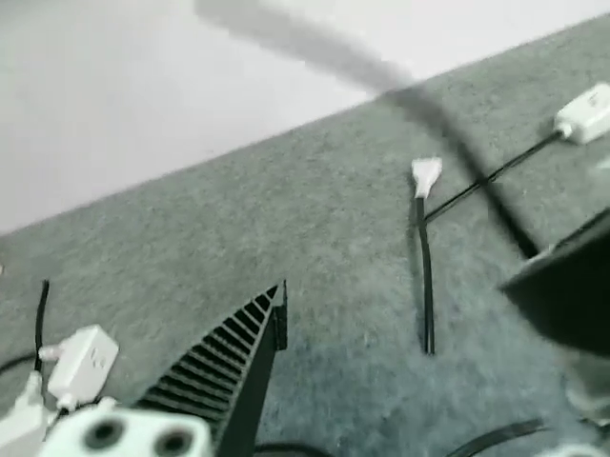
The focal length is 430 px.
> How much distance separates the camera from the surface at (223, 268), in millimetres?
351 mm
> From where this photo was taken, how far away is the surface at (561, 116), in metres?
0.323 m
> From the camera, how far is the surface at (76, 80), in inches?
16.5 in
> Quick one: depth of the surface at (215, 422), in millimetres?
81 mm
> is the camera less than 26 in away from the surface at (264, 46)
yes
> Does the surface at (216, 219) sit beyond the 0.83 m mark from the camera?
no
